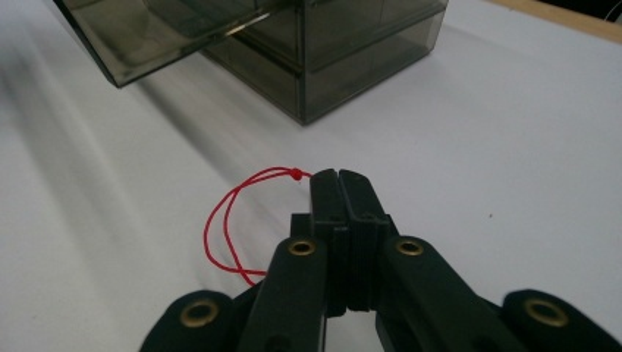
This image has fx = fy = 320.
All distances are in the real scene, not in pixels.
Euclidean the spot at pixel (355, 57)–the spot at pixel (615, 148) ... 6.2 in
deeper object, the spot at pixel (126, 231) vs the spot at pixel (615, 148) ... The spot at pixel (615, 148)
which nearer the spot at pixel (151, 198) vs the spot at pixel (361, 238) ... The spot at pixel (361, 238)
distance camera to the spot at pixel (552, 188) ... 6.4 in
